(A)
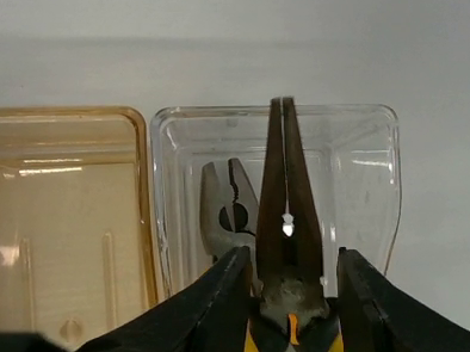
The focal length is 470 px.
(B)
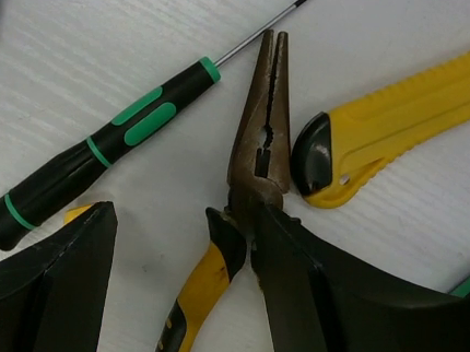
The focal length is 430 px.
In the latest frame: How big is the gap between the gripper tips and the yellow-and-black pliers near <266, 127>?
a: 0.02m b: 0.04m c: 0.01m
b

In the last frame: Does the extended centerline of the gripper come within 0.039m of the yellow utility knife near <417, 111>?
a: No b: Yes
a

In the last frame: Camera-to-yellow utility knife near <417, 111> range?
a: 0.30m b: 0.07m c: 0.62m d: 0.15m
d

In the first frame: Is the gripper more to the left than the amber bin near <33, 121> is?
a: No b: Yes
a

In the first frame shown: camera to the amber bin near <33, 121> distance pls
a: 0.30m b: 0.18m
b

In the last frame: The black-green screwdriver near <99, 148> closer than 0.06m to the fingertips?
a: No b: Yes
b

